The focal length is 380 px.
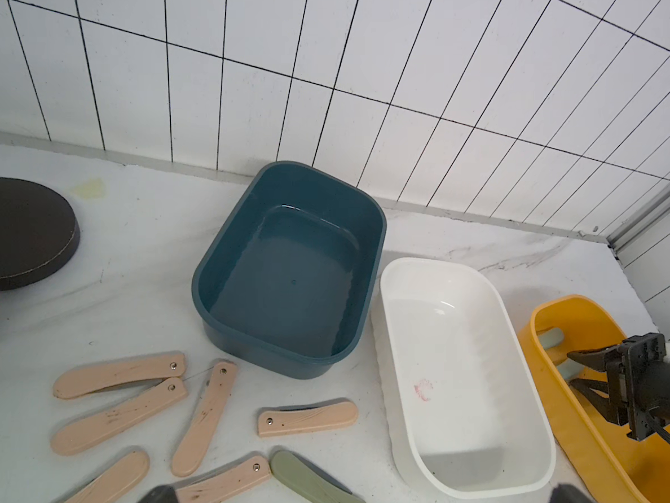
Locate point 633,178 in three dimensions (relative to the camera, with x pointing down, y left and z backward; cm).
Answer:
(-12.0, -53.5, -66.6)

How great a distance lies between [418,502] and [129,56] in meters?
0.531

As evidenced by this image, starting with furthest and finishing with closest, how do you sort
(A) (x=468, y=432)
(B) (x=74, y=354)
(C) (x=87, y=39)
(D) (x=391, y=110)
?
(D) (x=391, y=110) > (C) (x=87, y=39) > (A) (x=468, y=432) > (B) (x=74, y=354)

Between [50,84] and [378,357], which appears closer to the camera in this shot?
[378,357]

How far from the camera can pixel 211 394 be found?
0.342 m

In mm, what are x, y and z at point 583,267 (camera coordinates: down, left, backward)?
(28, -447, -659)

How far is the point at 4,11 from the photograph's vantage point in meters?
0.408

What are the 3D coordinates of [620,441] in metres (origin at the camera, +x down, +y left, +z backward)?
(0.231, -0.370, -0.454)

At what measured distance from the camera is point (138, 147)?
52.0cm

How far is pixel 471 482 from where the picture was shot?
369 millimetres

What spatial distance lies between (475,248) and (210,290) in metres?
0.408

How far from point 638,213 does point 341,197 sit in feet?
2.105

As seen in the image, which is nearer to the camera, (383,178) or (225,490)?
(225,490)

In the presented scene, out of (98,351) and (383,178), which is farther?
(383,178)

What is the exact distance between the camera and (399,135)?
554 mm

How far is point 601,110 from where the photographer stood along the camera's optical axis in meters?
0.560

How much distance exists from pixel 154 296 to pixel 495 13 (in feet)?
1.564

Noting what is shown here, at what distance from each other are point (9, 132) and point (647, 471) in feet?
2.852

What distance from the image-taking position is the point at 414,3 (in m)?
0.438

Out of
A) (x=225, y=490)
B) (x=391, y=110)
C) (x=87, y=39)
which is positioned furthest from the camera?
(x=391, y=110)

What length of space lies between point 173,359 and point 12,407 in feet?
0.385

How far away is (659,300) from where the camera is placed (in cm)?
69.4

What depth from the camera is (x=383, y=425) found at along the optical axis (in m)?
0.380
